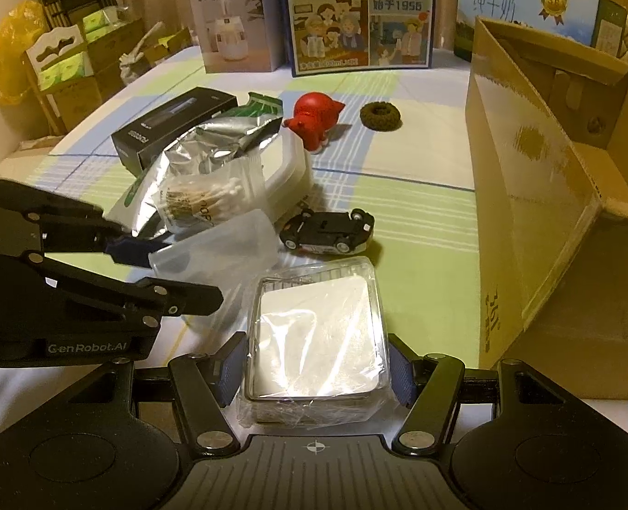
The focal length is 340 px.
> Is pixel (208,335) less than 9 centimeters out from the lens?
no
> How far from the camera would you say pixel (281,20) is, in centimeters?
roughly 44.9 centimeters
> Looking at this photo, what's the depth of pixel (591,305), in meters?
roughly 0.094 meters
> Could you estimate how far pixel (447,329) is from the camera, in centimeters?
roughly 19.0 centimeters
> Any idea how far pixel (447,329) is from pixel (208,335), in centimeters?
roughly 14.2 centimeters
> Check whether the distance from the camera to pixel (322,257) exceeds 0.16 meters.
yes
